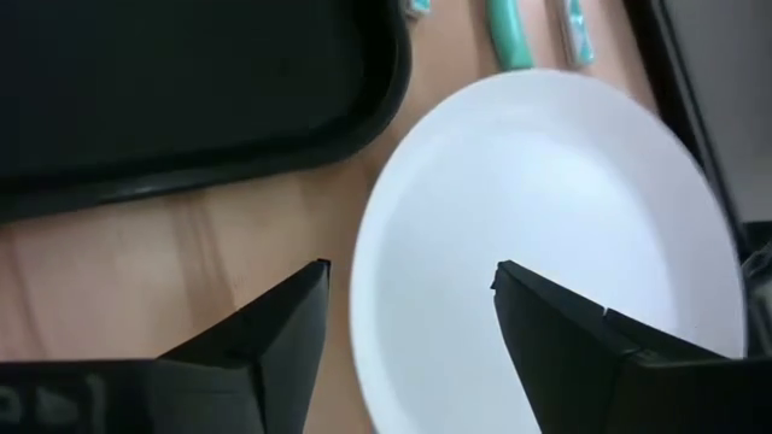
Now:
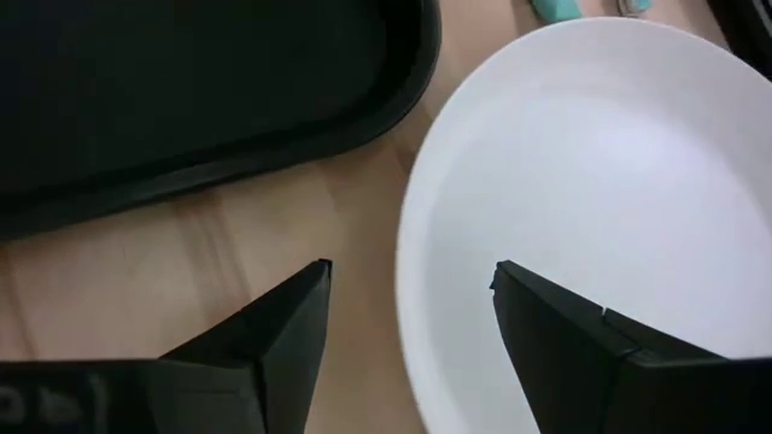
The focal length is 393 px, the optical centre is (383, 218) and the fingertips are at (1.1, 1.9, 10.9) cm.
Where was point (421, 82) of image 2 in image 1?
[390, 111]
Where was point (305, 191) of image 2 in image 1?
[282, 195]
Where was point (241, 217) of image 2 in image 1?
[225, 214]
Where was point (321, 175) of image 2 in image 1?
[297, 183]
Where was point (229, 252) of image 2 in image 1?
[213, 244]
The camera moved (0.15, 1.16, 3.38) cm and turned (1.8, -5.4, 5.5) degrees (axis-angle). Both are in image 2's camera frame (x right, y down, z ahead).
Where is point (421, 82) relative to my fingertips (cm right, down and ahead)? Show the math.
Match in image 1: (390, 111)
Lens distortion: small
Without the rotation = (390, 111) rotated by (-1.8, 5.4, -5.5) degrees = (417, 122)
Shift in y = 122 - 82 = 40 px
Pixels from centre = 122 - 218 = -96 px
Depth = (focal length * move down - pixels from centre * move ahead) / shift = (393 * 1.16 - (-96) * 3.38) / 40 = (455.88 - (-324.48)) / 40 = 780.36 / 40 = 19.5 cm
Right of the camera = (x - centre x) * depth / focal length = (421 - 383) * 19.5 / 393 = 1.9 cm
Down from the camera = (y - centre y) * depth / focal length = (82 - 218) * 19.5 / 393 = -6.7 cm
Offset = (right, down, depth) - fingertips = (1.9, -6.7, 19.5) - (1.1, 1.9, 10.9) = (0.8, -8.6, 8.6) cm
Between the fingers? no
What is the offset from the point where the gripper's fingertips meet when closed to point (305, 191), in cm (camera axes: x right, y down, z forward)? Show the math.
Match in image 1: (282, 195)
Lens distortion: small
Without the rotation = (282, 195) rotated by (-1.8, 5.4, -5.5) degrees = (320, 216)
Shift in y = 216 - 191 = 25 px
Pixels from centre = 216 - 218 = -2 px
Depth = (focal length * move down - pixels from centre * move ahead) / shift = (393 * 1.16 - (-2) * 3.38) / 25 = (455.88 - (-6.76)) / 25 = 462.64 / 25 = 18.5 cm
Right of the camera = (x - centre x) * depth / focal length = (305 - 383) * 18.5 / 393 = -3.7 cm
Down from the camera = (y - centre y) * depth / focal length = (191 - 218) * 18.5 / 393 = -1.3 cm
Offset = (right, down, depth) - fingertips = (-3.7, -1.3, 18.5) - (1.1, 1.9, 10.9) = (-4.8, -3.2, 7.6) cm
Between the fingers? no
